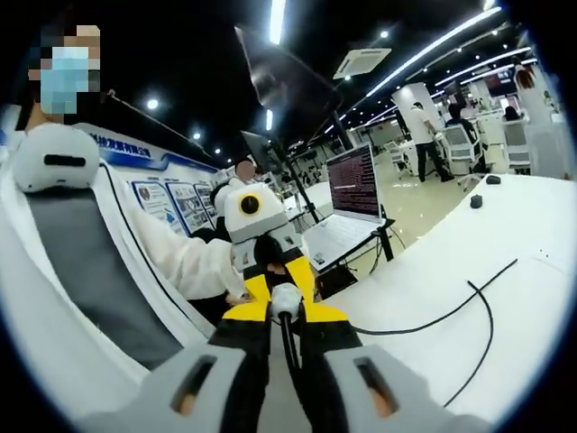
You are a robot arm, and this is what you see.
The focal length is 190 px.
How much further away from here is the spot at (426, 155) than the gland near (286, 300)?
284.6 cm
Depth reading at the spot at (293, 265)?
17.2 cm
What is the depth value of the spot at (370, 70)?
258.7 cm
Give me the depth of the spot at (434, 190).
249.3 cm
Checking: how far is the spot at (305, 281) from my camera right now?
15.4 cm
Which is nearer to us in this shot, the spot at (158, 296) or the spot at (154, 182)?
The spot at (158, 296)
